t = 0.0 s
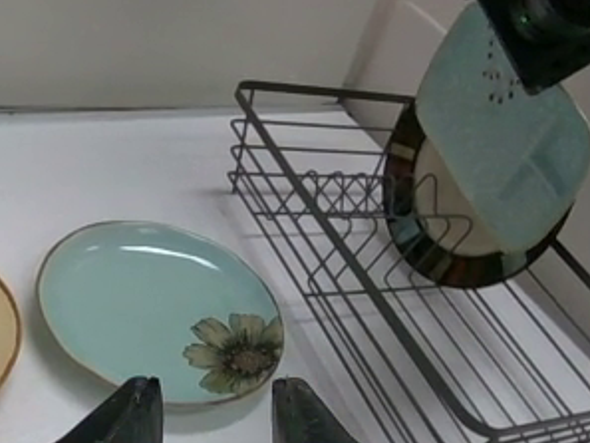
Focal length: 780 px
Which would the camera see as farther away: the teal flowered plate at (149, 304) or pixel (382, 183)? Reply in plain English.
It would be pixel (382, 183).
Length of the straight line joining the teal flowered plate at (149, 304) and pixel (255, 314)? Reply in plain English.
~3.4 inches
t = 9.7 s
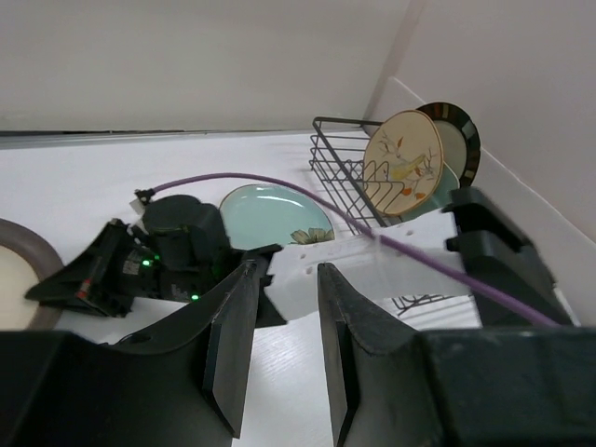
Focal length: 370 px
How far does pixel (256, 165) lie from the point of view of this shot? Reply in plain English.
Somewhere near 28.4 inches.
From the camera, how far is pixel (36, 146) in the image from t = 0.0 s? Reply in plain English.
Close to 28.3 inches.
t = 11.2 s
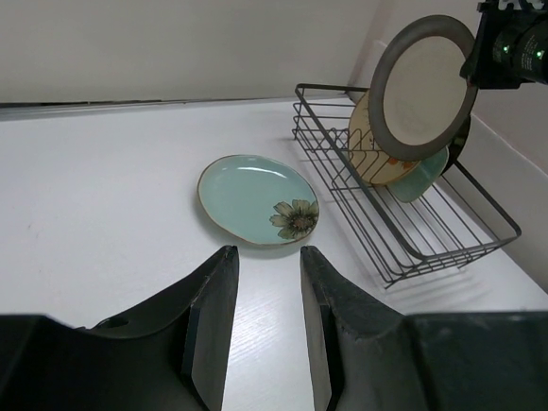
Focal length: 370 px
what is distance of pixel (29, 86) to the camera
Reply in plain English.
It's 23.3 inches away.
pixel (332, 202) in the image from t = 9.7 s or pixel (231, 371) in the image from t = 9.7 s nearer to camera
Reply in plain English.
That's pixel (231, 371) in the image from t = 9.7 s.
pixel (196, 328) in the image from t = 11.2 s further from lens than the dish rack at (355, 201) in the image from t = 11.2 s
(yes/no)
No.
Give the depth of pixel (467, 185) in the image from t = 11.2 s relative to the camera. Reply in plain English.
The depth is 31.3 inches.
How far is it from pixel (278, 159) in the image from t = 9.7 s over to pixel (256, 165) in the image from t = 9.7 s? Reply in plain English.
roughly 2.3 inches
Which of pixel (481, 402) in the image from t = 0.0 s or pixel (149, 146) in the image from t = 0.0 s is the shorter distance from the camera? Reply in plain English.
That would be pixel (481, 402) in the image from t = 0.0 s.
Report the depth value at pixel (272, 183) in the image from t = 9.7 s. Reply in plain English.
Roughly 27.1 inches.
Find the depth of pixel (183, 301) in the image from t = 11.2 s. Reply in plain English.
It's about 3.4 inches away.
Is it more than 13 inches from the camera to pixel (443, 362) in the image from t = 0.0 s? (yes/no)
Yes.
